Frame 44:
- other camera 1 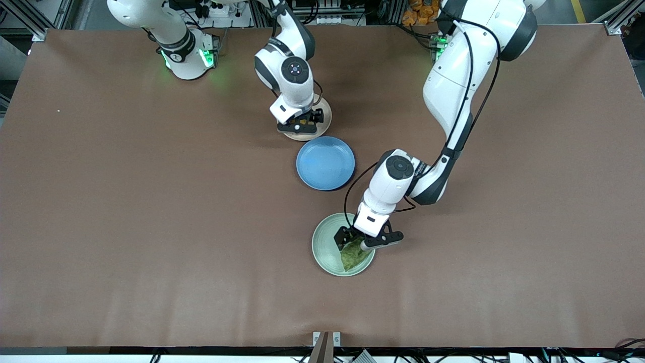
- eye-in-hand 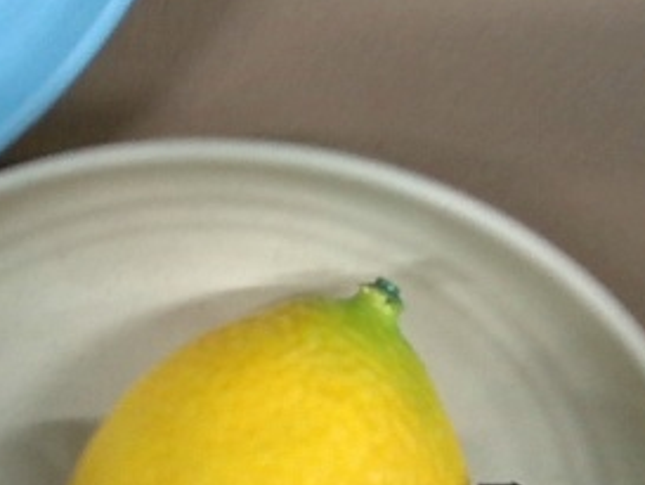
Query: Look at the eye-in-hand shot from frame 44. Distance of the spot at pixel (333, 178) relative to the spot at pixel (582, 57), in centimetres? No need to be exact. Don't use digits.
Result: five centimetres
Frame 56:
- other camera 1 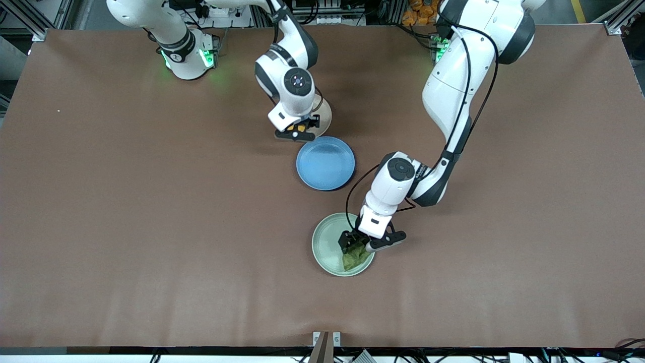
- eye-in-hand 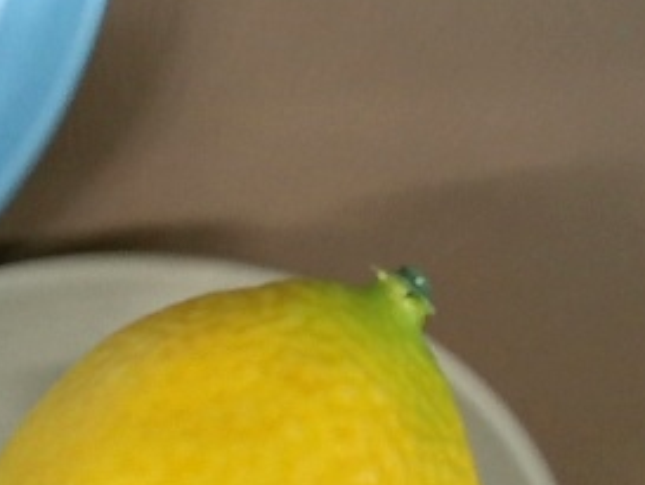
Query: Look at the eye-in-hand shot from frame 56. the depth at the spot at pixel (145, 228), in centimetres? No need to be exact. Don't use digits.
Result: seventeen centimetres
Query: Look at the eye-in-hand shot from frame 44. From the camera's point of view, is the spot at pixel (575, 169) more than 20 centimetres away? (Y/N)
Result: N
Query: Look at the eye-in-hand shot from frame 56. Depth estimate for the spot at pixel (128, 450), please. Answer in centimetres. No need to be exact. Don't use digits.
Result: ten centimetres
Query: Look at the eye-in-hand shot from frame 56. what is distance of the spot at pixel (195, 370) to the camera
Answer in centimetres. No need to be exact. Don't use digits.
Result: eleven centimetres
